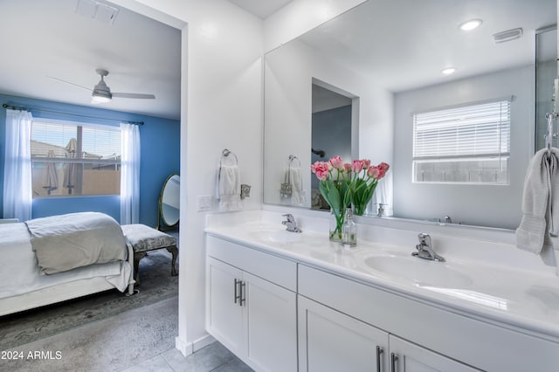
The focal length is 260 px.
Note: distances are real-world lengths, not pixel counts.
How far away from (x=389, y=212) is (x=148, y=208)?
5360 mm

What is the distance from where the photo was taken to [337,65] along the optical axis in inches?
70.5

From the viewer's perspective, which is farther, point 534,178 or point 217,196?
point 217,196

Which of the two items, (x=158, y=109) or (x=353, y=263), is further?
(x=158, y=109)

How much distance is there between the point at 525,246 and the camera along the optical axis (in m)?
0.89

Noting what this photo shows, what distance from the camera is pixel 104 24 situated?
7.25ft

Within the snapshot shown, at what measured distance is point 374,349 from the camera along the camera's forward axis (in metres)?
0.97

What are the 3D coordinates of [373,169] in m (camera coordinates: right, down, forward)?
(0.52, -0.09, 1.42)

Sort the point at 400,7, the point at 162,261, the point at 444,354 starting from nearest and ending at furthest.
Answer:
the point at 444,354, the point at 400,7, the point at 162,261

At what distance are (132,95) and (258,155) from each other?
2.26m

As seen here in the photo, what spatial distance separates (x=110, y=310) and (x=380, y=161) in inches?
107

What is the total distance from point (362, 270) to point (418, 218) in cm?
54

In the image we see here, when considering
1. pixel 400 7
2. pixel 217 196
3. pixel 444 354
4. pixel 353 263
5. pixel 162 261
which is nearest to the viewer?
pixel 444 354

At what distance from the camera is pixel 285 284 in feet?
4.33

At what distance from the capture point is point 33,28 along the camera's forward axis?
2.29 m

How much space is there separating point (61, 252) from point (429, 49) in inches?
127

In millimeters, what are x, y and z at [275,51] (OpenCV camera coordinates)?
(-33, -1115, 2145)

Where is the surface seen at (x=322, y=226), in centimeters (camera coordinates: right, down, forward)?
(30, 28, 179)

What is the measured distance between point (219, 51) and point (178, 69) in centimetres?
153

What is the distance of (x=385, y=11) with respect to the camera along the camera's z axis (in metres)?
1.50

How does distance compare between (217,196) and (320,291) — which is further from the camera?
(217,196)

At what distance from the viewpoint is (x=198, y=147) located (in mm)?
1841

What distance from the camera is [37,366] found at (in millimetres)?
1722
